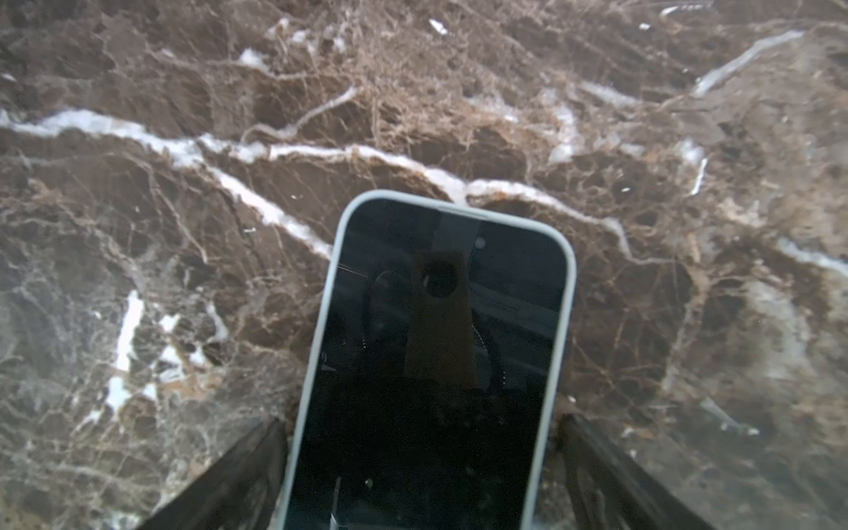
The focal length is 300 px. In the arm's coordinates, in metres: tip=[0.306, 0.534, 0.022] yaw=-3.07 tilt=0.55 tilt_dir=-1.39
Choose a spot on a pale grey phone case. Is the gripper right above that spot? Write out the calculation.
Pale grey phone case: pixel (569, 275)
Going straight down, the gripper lands at: (424, 432)
Gap right in the image: about 0.043 m
Gap up in the image: about 0.047 m
Image right, in the arm's axes = (cos(yaw), sin(yaw)) = (cos(-3.07), sin(-3.07)) = (-0.997, -0.072)
Image up, in the arm's axes = (-sin(yaw), cos(yaw)) = (0.072, -0.997)
Move = gap right * image right + gap up * image up = 0.043 * (-0.997, -0.072) + 0.047 * (0.072, -0.997) = (-0.039, -0.050) m
Target = tip + move = (0.306, 0.534) + (-0.039, -0.050) = (0.267, 0.484) m
Length of the move = sqrt((-0.039)^2 + (-0.050)^2) = 0.063 m
Lined up (within 0.02 m)? 0.063 >= 0.02, so no
